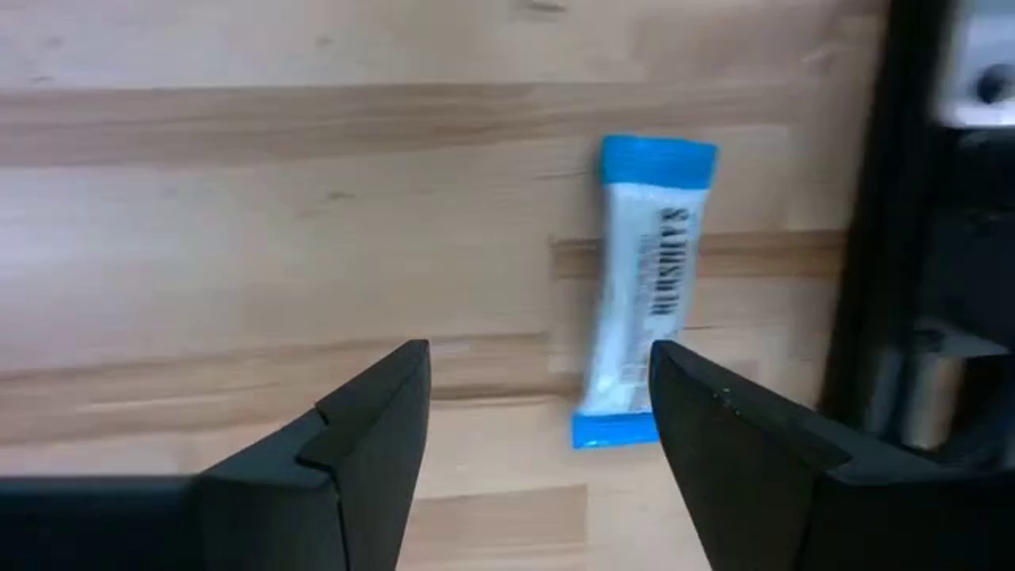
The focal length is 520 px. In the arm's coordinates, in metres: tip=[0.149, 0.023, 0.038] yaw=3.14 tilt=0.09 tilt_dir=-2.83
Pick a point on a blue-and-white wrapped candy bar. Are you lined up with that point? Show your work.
Blue-and-white wrapped candy bar: at (644, 294)
Spot straight below the gripper: (526, 291)
Error right in the image: about 0.033 m
Error up in the image: about 0.002 m
Image right, in the arm's axes = (cos(yaw), sin(yaw)) = (cos(3.14), sin(3.14)) = (-1.000, 0.002)
Image up, in the arm's axes = (-sin(yaw), cos(yaw)) = (-0.002, -1.000)
Move = error right * image right + error up * image up = 0.033 * (-1.000, 0.002) + 0.002 * (-0.002, -1.000) = (-0.033, -0.002) m
New position = tip + move = (0.149, 0.023) + (-0.033, -0.002) = (0.116, 0.021) m
Length of the move = sqrt((-0.033)^2 + (-0.002)^2) = 0.033 m
Lined up (within 0.02 m)? 0.033 >= 0.02, so no
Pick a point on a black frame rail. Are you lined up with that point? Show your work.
Black frame rail: at (911, 238)
Spot straight below the gripper: (526, 291)
Error right in the image: about 0.106 m
Error up in the image: about 0.018 m
Image right, in the arm's axes = (cos(yaw), sin(yaw)) = (cos(3.14), sin(3.14)) = (-1.000, 0.002)
Image up, in the arm's axes = (-sin(yaw), cos(yaw)) = (-0.002, -1.000)
Move = error right * image right + error up * image up = 0.106 * (-1.000, 0.002) + 0.018 * (-0.002, -1.000) = (-0.106, -0.018) m
New position = tip + move = (0.149, 0.023) + (-0.106, -0.018) = (0.043, 0.005) m
Length of the move = sqrt((-0.106)^2 + (-0.018)^2) = 0.108 m
Lined up (within 0.02 m)? 0.108 >= 0.02, so no
